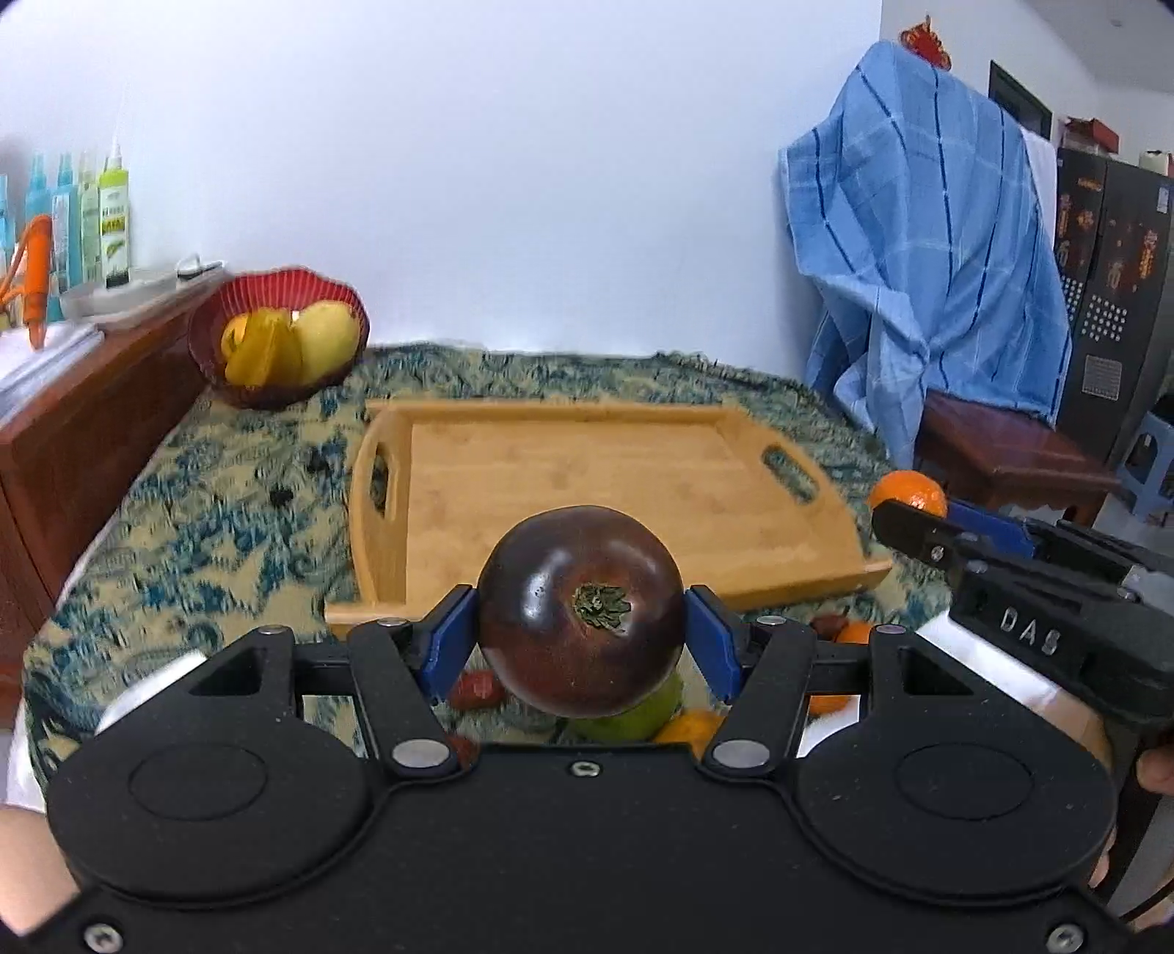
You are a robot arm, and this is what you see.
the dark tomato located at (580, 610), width 5.2 centimetres.
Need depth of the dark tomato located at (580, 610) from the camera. 12.8 centimetres.
